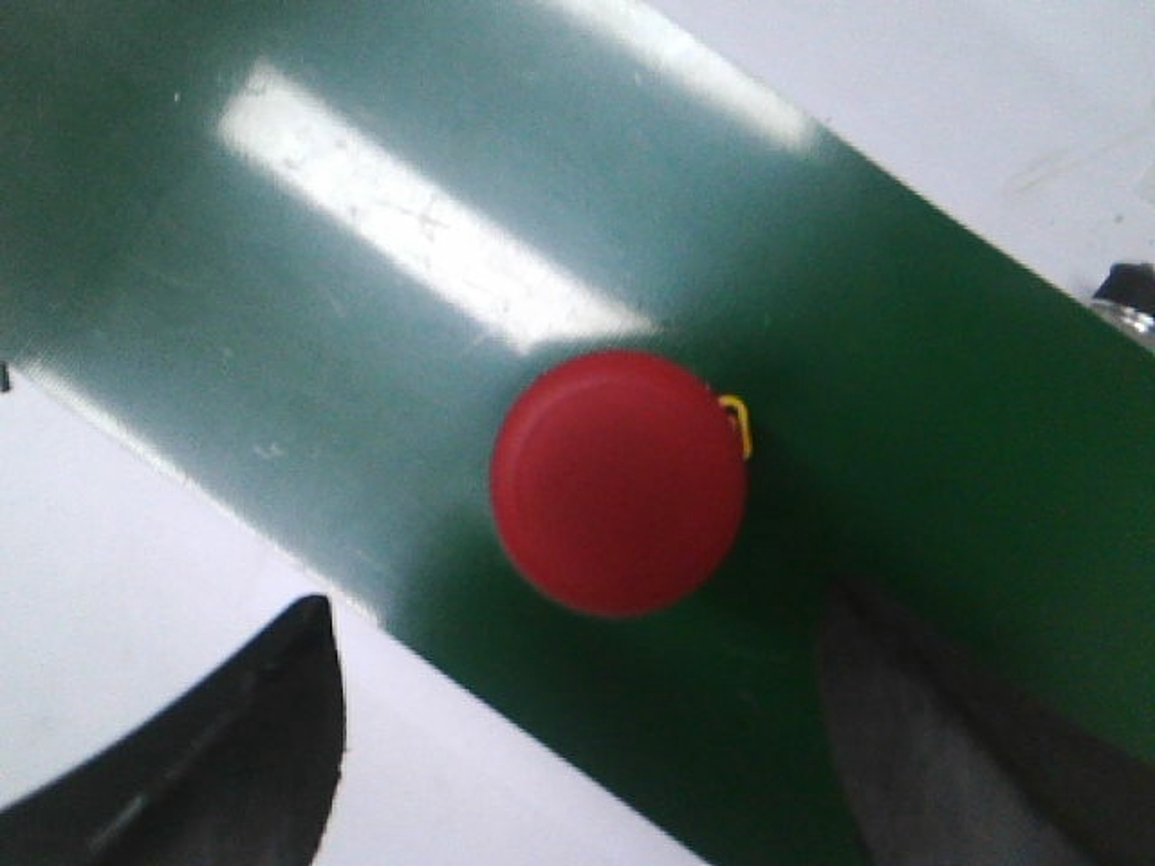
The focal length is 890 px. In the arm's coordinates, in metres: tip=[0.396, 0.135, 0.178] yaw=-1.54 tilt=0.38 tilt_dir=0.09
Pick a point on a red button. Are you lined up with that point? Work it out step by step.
Red button: at (619, 469)
Where the gripper would land: (597, 612)
Error right in the image ≈ 0.004 m
Error up in the image ≈ 0.023 m
Image right, in the arm's axes = (cos(yaw), sin(yaw)) = (cos(-1.54), sin(-1.54)) = (0.031, -1.000)
Image up, in the arm's axes = (-sin(yaw), cos(yaw)) = (1.000, 0.031)
Move = error right × image right + error up × image up = 0.004 × (0.031, -1.000) + 0.023 × (1.000, 0.031) = (0.023, -0.003) m
Goal = tip + move = (0.396, 0.135) + (0.023, -0.003) = (0.419, 0.132) m
Distance to move = √(0.023² + (-0.003)²) = 0.023 m
Lined up (within 0.02 m)? 0.023 ≥ 0.02, so no
